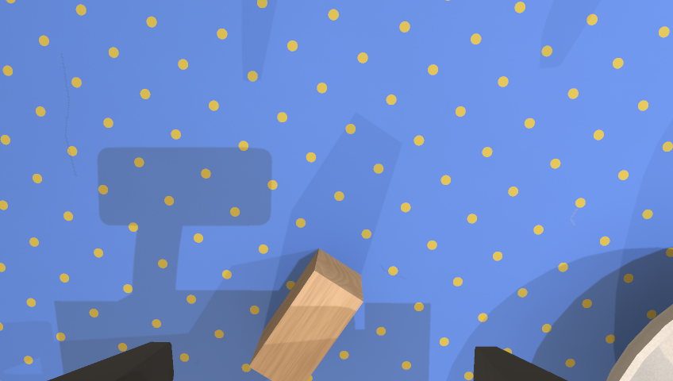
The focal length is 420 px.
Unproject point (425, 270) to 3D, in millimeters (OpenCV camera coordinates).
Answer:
(36, 32, 171)

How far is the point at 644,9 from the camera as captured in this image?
15.3cm

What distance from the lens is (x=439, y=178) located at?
164 mm

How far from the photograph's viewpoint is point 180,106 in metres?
0.162

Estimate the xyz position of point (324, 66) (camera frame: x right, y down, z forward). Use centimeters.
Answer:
(-0.4, -4.7, 15.9)

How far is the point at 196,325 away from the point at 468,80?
148 mm

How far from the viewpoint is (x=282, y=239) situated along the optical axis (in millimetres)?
170

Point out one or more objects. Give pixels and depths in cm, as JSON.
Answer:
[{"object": "block", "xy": [309, 320], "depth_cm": 14.8}]

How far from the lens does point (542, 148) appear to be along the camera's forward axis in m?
0.162

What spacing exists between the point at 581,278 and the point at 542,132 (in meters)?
0.061

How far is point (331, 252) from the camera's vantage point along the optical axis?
17.0cm

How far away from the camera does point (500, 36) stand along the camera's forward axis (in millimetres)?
155

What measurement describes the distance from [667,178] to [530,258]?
2.33 inches

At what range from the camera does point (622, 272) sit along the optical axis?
16.9cm

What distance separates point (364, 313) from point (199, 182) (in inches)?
3.37
